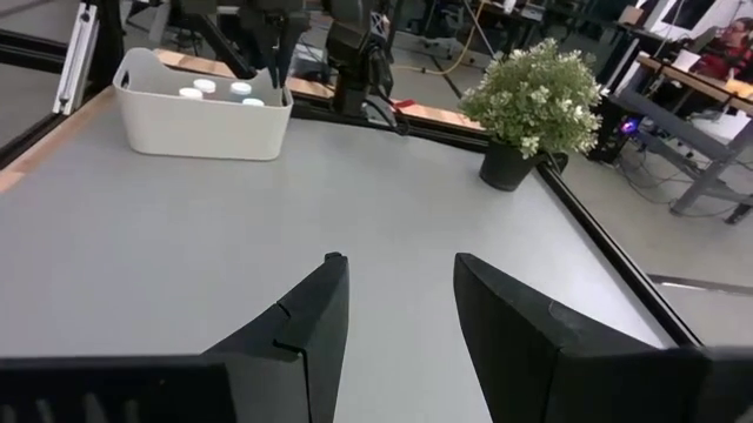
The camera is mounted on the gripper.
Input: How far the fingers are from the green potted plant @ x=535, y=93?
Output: 44.0 centimetres
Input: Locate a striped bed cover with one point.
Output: not visible
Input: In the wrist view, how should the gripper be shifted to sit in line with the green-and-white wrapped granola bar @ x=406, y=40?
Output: no green-and-white wrapped granola bar in view
